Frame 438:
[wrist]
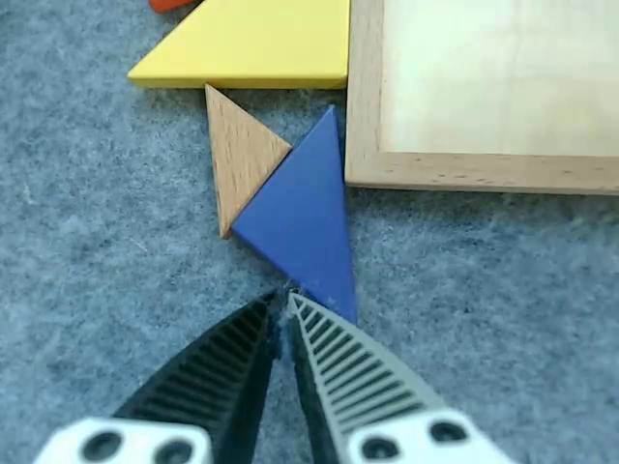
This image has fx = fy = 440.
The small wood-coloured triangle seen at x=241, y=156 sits 13.0 cm from the camera.
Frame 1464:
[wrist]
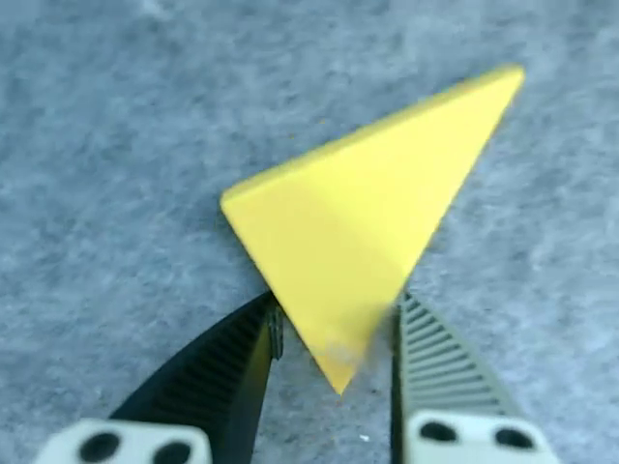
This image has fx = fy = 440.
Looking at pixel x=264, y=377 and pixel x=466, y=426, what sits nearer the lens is pixel x=466, y=426.
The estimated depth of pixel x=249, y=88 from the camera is 9.7 cm.
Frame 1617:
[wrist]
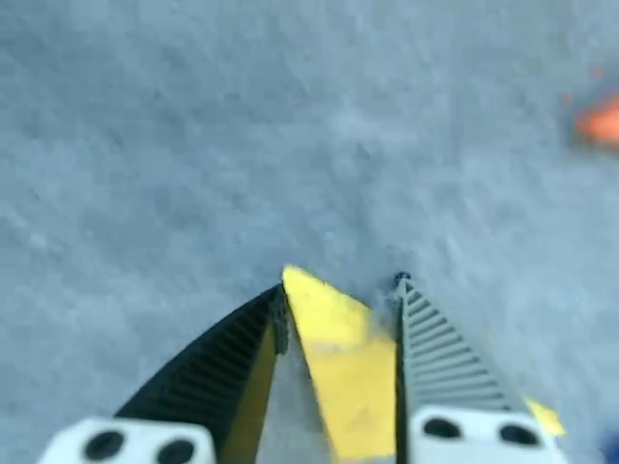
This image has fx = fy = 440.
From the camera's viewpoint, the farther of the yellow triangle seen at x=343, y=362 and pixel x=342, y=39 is the yellow triangle seen at x=343, y=362.
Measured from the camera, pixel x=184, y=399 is 8.6 cm away.
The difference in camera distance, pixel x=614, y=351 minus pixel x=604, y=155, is 2.2 cm.
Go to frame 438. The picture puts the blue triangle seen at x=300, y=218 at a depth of 12.7 cm.
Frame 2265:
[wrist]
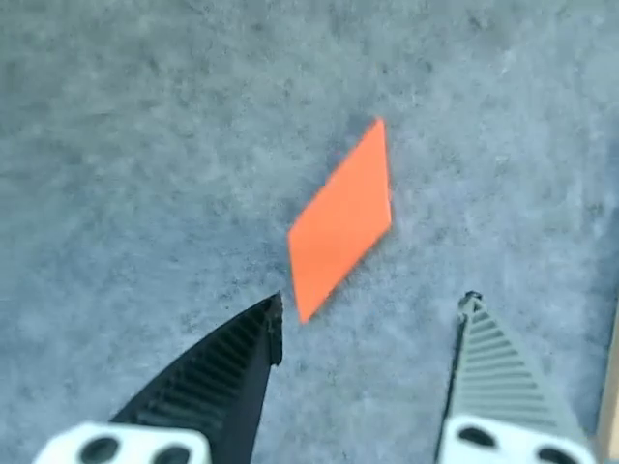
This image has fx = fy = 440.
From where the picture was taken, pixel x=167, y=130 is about 15.5 cm away.
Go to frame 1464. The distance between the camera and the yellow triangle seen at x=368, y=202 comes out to 10.6 cm.
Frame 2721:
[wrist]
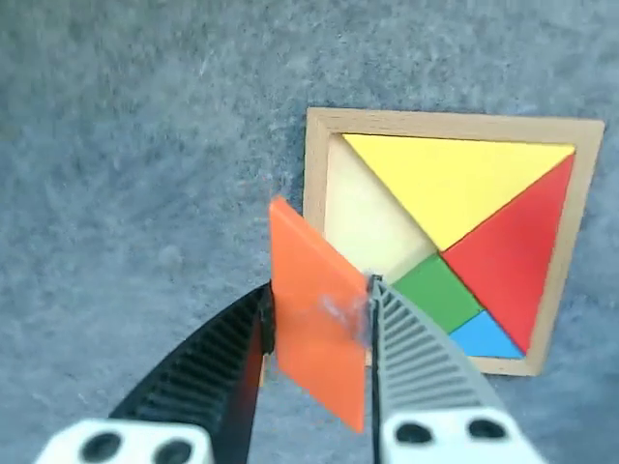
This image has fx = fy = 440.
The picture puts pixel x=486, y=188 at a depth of 18.7 cm.
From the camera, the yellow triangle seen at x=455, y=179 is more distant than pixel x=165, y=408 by 10.3 cm.
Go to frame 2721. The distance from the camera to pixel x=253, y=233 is 20.5 cm.
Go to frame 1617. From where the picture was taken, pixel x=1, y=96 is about 10.6 cm away.
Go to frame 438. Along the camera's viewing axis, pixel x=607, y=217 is 12.7 cm out.
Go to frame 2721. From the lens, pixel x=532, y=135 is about 18.0 cm away.
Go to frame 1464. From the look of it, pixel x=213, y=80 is 9.6 cm from the camera.
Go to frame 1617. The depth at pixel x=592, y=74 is 9.9 cm.
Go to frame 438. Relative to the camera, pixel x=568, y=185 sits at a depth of 11.9 cm.
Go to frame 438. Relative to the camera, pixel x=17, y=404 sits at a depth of 13.9 cm.
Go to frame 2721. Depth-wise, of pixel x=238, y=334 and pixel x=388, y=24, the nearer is pixel x=238, y=334.
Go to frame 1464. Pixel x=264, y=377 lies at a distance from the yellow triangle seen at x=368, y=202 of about 5.3 cm.
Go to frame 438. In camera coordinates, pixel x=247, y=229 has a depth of 12.8 cm.
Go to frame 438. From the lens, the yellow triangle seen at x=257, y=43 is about 13.2 cm away.
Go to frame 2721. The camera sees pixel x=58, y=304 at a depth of 21.9 cm.
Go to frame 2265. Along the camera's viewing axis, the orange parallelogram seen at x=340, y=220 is 14.6 cm out.
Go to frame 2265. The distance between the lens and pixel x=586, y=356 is 15.5 cm.
